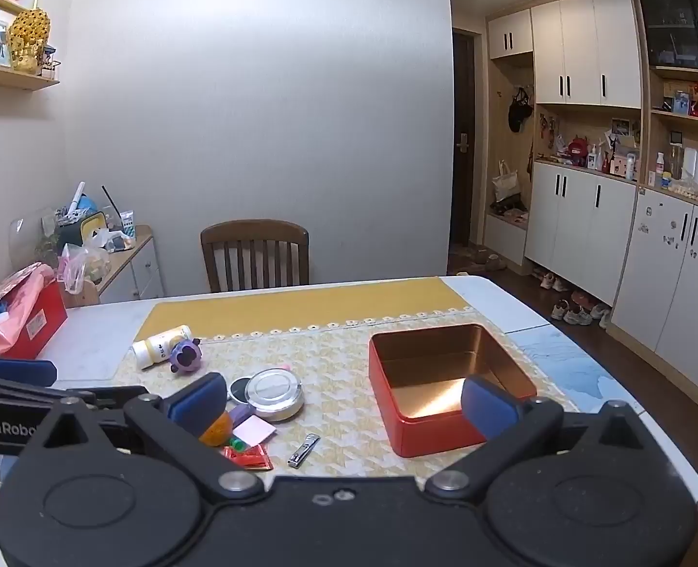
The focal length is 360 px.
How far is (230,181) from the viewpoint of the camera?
1321 millimetres

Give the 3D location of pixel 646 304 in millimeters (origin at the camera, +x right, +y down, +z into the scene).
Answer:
(1745, 108, 1585)

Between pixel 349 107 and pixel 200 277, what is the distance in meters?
0.926

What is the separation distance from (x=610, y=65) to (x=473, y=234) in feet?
7.043

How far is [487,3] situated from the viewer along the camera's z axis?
233.7cm

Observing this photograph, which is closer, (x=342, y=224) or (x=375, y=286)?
(x=375, y=286)

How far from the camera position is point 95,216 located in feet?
3.340

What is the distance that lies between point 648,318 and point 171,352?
2.293 m

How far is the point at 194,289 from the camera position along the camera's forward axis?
4.737 ft

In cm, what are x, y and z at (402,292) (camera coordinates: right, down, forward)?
(11.9, 2.0, 79.5)

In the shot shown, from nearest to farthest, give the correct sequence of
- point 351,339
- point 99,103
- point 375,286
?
1. point 351,339
2. point 375,286
3. point 99,103

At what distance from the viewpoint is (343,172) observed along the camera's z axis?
4.655 feet

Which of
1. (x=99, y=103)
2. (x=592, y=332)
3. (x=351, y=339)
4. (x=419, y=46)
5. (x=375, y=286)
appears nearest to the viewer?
(x=351, y=339)

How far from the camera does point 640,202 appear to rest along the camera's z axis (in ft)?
5.118

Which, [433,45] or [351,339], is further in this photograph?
[433,45]

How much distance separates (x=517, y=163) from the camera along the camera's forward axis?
2.983m

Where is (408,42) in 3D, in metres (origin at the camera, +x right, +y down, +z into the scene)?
(0.251, -1.012, 1.260)

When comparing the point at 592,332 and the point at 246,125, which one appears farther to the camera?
the point at 592,332

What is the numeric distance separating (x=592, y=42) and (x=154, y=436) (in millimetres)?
2721

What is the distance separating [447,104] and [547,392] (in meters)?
1.332

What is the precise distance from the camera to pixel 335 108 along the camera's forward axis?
1313mm

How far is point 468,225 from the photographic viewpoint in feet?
11.195

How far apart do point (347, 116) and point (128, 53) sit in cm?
95.2
